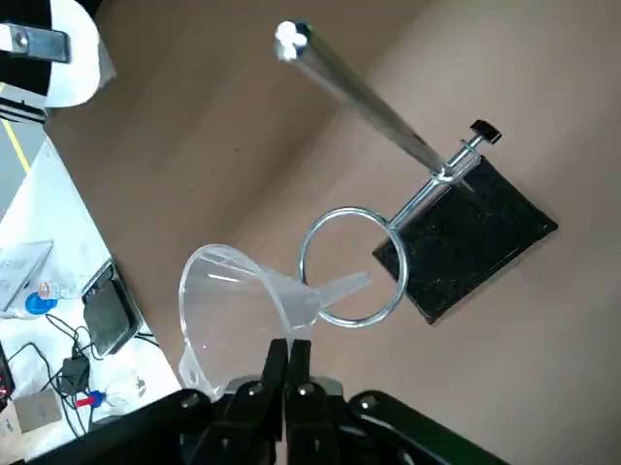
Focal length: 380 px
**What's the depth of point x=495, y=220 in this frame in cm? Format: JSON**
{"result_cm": 49.1}

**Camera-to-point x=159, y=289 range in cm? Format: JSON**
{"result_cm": 82.7}

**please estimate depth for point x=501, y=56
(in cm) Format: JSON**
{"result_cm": 50.5}

